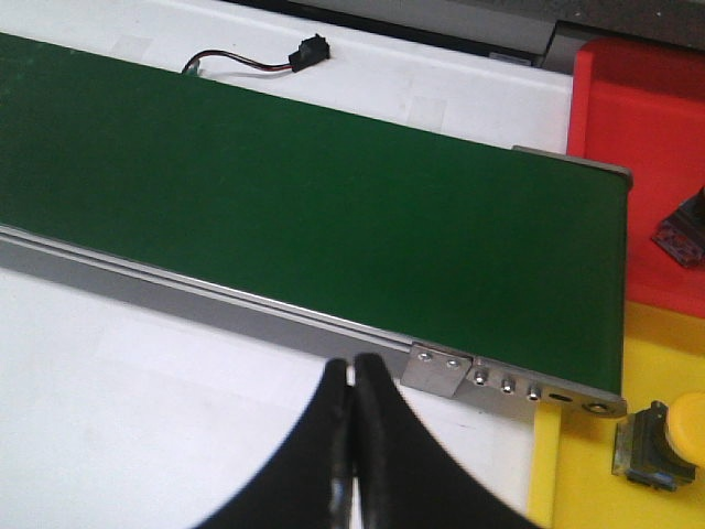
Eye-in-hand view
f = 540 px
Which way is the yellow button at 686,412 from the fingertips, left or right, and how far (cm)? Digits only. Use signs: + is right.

16.2

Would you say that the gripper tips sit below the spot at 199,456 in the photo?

no

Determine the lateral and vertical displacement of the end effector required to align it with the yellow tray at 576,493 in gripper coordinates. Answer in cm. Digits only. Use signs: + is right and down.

12.9, 17.3

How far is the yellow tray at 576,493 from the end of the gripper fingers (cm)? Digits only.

26.4

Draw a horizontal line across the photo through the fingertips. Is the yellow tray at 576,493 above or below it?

below

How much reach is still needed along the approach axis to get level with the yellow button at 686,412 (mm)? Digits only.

127

